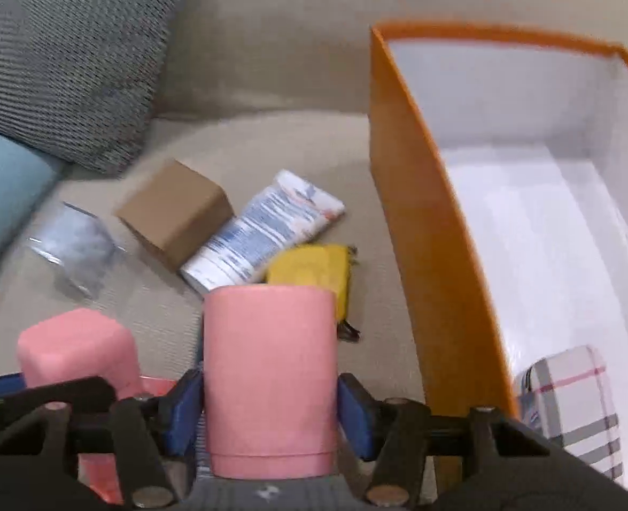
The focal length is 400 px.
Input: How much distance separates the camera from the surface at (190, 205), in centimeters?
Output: 24.3 cm
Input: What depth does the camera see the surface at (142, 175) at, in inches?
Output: 13.1 in
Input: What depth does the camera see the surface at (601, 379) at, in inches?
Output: 7.6 in
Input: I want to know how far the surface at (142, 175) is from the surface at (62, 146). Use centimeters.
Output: 9.1 cm
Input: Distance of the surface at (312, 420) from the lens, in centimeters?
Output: 11.0 cm
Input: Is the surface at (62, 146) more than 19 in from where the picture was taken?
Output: nope
